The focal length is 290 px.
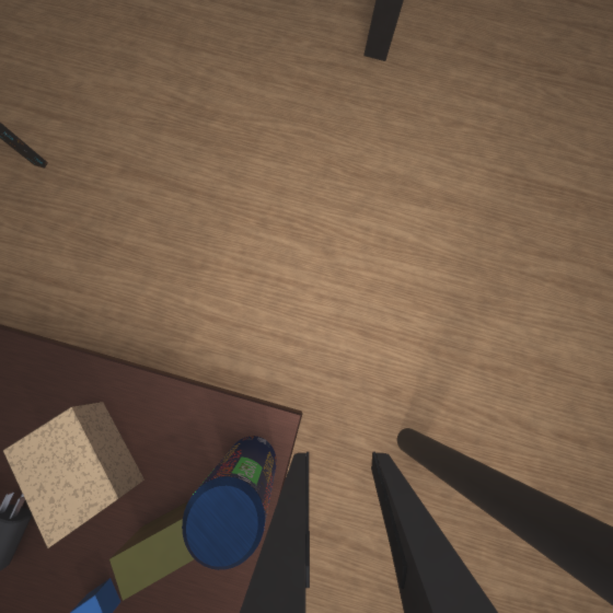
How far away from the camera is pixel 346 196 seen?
1.326 meters

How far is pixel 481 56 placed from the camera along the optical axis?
1.539m

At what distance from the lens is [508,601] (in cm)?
100.9

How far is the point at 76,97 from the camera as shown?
4.533ft

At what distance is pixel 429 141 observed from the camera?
140.9cm

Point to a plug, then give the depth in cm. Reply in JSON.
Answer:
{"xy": [12, 528], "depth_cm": 27.4}

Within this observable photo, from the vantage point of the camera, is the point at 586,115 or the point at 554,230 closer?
the point at 554,230

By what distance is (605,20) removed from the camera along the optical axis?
5.358 ft

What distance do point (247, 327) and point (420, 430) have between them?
2.566 feet

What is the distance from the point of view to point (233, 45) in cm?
148.8

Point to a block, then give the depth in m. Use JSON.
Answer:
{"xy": [151, 553], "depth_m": 0.248}

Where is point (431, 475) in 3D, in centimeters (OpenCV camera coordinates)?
(46.7, 63.0, 108.6)

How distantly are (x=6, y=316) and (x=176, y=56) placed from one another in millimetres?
1432

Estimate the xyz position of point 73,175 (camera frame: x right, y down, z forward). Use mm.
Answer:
(-1031, -580, 1293)

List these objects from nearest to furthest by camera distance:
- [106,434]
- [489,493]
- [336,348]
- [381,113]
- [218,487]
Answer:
[218,487] < [106,434] < [489,493] < [336,348] < [381,113]

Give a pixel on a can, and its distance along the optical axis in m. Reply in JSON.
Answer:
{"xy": [231, 506], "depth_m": 0.187}

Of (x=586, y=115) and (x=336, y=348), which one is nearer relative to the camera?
(x=336, y=348)

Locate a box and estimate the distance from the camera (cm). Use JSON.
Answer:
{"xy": [72, 469], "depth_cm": 26.4}

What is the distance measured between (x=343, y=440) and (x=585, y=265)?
1315 millimetres

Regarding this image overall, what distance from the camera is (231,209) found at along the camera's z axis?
4.227 ft

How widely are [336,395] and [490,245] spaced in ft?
3.126
